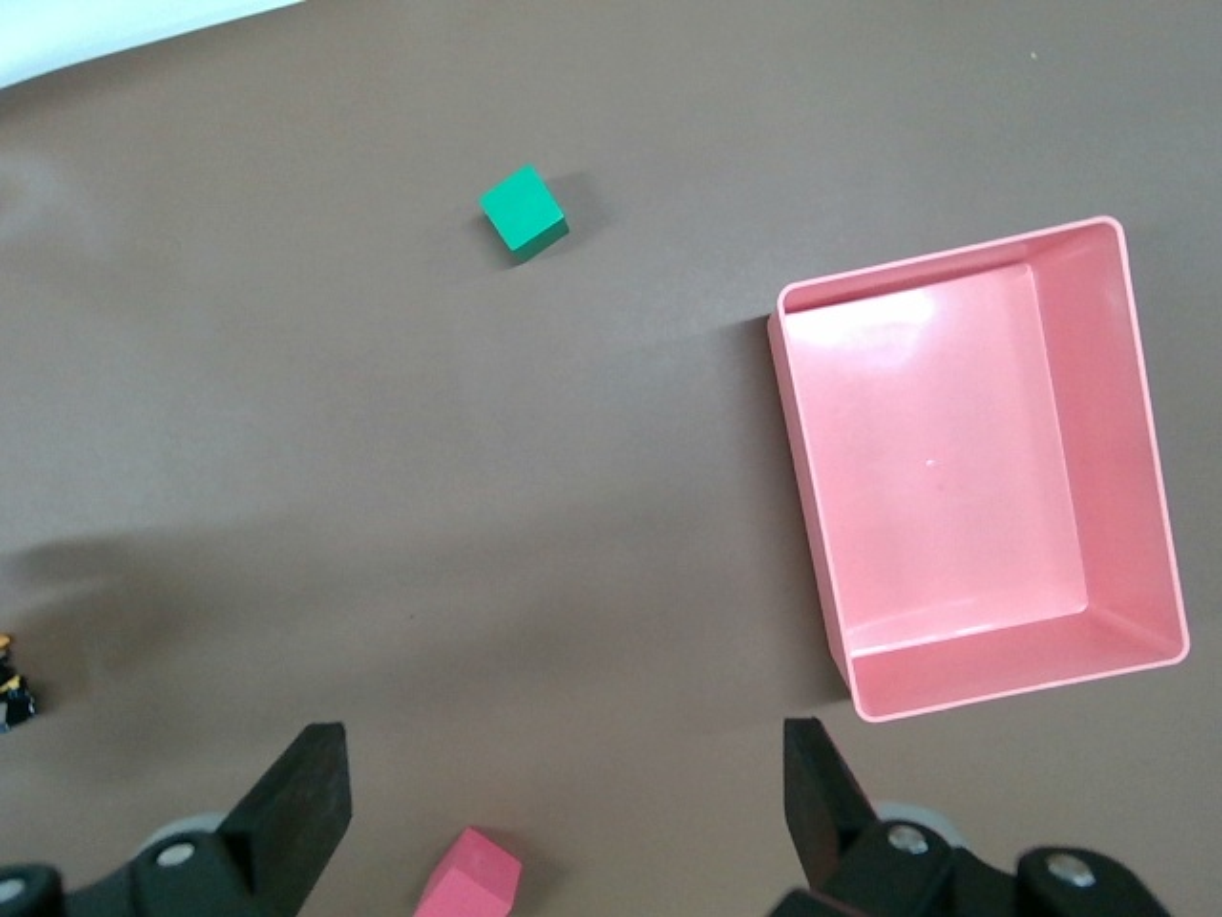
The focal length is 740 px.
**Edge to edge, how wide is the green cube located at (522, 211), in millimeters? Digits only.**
50

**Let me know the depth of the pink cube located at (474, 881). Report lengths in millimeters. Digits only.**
587

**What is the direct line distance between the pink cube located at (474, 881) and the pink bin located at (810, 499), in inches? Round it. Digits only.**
16

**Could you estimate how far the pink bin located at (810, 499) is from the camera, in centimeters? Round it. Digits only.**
57

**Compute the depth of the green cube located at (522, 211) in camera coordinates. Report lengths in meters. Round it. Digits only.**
0.56

